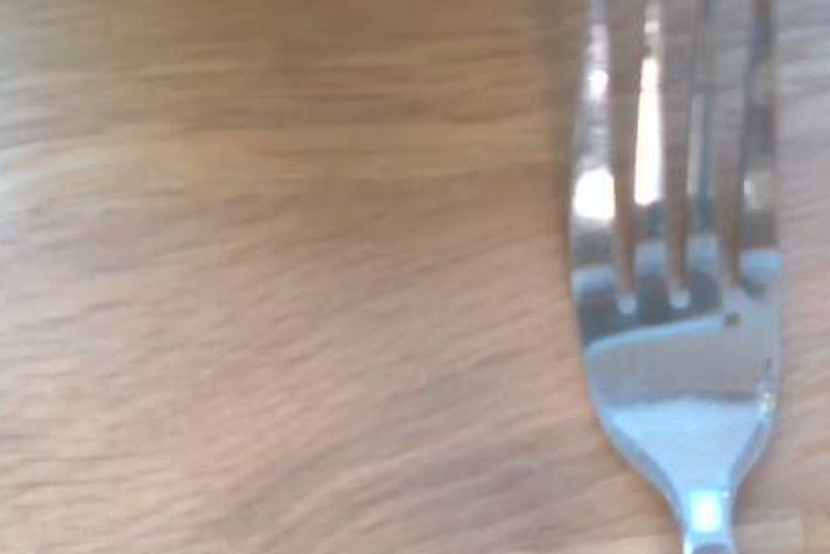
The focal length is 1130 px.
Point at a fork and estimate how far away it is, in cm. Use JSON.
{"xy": [679, 353], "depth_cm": 13.7}
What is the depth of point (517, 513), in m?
0.14
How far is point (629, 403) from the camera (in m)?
0.14
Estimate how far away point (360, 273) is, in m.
0.14
